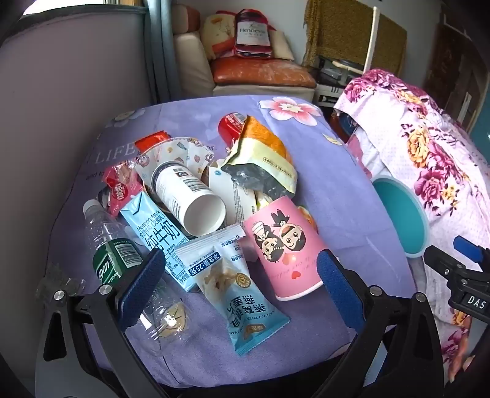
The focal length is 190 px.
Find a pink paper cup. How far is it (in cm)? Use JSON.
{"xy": [285, 248], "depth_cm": 15.0}
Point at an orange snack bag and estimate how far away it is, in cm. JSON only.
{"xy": [260, 153], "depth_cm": 22.1}
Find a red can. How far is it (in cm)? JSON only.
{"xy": [230, 125], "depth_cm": 29.8}
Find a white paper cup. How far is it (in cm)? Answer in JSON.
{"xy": [190, 199], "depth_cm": 15.3}
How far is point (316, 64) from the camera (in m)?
1.352
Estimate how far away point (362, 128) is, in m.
0.592
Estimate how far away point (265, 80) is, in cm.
90.4
